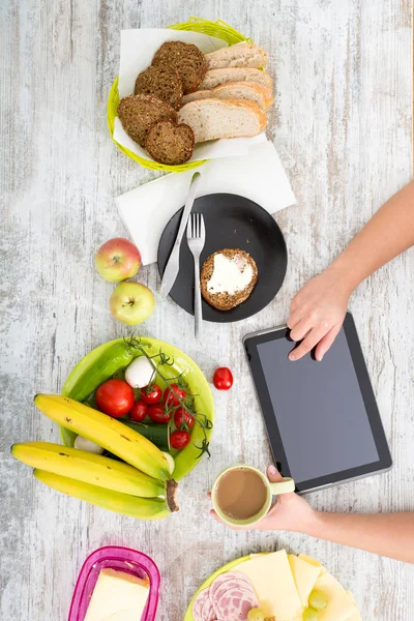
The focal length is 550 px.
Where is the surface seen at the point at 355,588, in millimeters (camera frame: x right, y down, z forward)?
(302, 565, 1125)

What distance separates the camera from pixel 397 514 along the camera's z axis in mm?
1098

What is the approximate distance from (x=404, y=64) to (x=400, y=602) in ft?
3.63

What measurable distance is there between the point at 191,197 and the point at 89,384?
1.35ft

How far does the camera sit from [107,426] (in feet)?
3.22

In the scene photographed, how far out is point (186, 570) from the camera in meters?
1.12

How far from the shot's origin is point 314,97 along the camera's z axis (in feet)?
3.75

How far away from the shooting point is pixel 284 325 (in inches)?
43.8

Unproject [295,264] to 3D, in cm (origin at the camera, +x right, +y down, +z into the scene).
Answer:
(18, -9, 113)

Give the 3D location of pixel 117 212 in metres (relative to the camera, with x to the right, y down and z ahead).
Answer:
(-0.18, -0.20, 1.13)

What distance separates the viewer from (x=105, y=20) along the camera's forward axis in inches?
44.5

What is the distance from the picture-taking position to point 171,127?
1.00 metres

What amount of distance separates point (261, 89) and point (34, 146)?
469mm

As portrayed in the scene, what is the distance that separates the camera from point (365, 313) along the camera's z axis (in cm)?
114

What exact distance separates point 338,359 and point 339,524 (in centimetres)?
32

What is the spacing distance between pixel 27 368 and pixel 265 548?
61cm

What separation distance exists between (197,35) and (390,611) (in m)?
1.21

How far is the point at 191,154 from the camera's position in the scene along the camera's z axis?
1051mm
